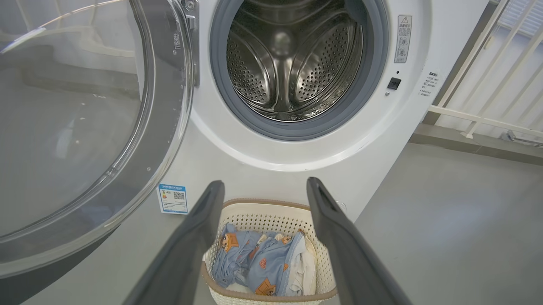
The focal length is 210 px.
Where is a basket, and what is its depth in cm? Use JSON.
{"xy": [263, 216], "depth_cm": 53.1}
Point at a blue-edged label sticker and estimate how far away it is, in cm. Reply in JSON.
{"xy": [172, 193], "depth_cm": 51.4}
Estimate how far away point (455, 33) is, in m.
0.34
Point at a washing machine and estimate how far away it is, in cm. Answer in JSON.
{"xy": [287, 74], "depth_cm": 65.2}
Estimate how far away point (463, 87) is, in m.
1.13
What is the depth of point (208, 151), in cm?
44.3
